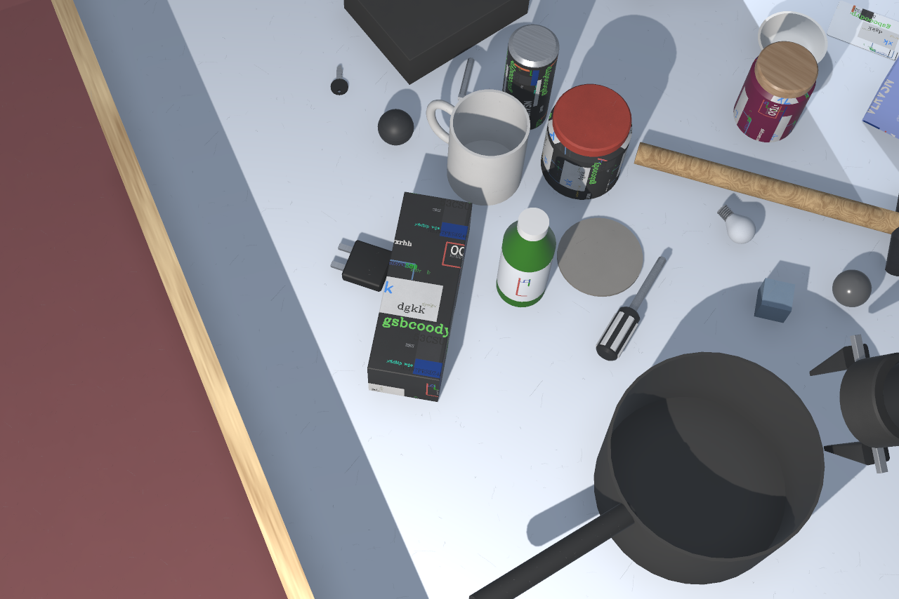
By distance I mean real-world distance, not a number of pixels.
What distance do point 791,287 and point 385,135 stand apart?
1.512 feet

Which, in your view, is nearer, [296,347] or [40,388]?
[296,347]

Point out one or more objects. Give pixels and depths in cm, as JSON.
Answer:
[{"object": "card", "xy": [865, 30], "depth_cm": 153.9}, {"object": "bottle", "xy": [526, 259], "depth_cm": 128.4}]

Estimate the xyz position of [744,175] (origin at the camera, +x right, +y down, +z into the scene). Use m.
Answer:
(0.320, -0.135, 1.427)

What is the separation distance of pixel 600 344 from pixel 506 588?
0.317 m

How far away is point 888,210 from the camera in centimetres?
142.0

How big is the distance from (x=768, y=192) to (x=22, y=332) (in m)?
1.336

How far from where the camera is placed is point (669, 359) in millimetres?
1241

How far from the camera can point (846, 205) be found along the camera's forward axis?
1.417m

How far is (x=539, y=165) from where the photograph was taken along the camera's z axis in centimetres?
145.3

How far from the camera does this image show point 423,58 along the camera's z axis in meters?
1.460

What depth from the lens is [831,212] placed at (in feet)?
4.660

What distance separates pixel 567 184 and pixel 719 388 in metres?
0.274

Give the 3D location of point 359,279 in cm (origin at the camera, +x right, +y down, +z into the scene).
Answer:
(-9.4, -2.1, 137.4)

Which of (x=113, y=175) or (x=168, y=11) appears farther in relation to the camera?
(x=113, y=175)

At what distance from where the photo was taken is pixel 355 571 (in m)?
1.266

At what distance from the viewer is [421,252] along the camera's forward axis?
133.4 centimetres
